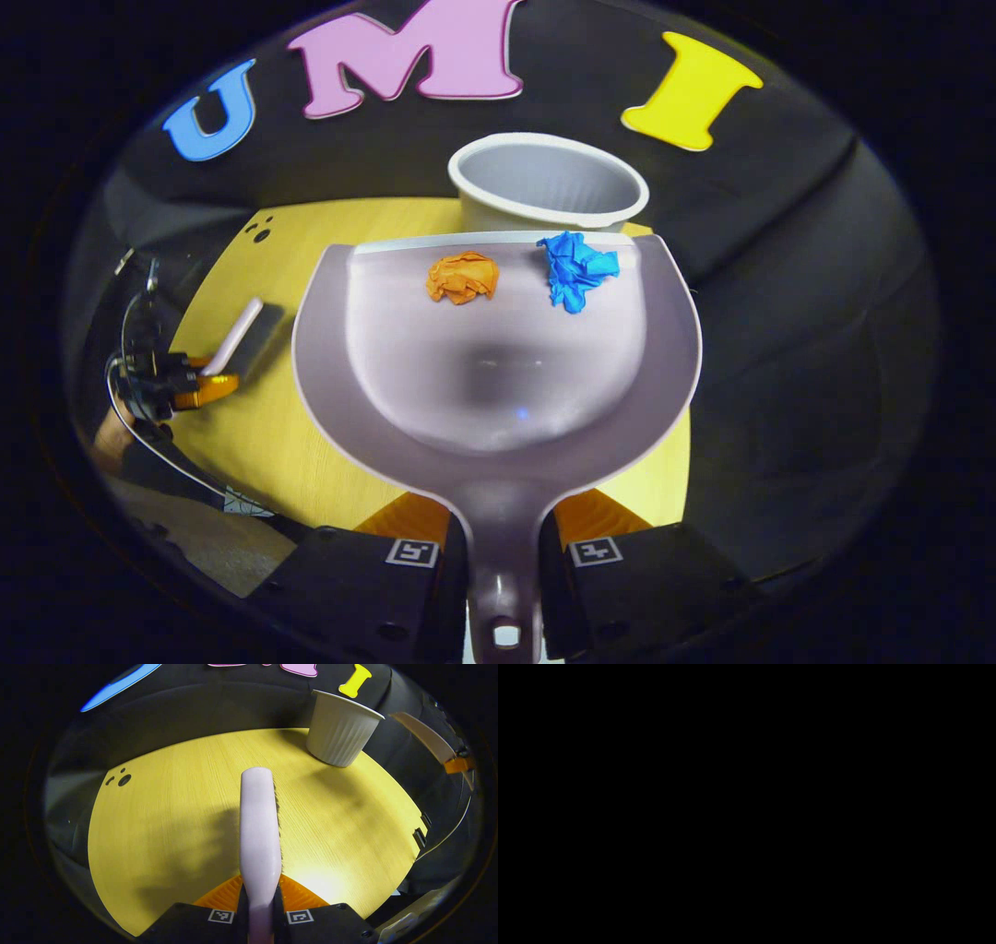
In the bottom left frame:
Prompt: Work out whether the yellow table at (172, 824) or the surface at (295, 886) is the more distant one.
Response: It's the yellow table at (172, 824).

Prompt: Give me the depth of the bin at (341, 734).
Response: 25.5 centimetres or so.

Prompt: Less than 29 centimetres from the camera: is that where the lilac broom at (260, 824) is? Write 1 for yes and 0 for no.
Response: 1

